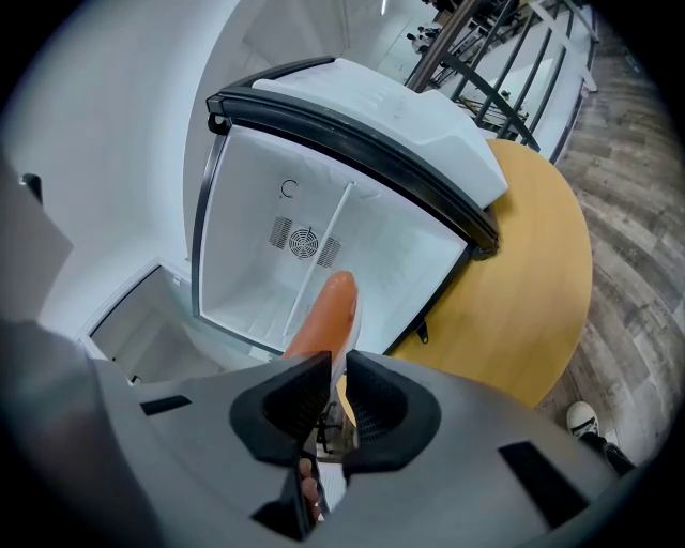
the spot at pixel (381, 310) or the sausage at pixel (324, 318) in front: The sausage at pixel (324, 318)
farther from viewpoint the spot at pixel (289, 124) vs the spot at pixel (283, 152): The spot at pixel (283, 152)
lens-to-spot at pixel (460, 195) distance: 17.3 cm
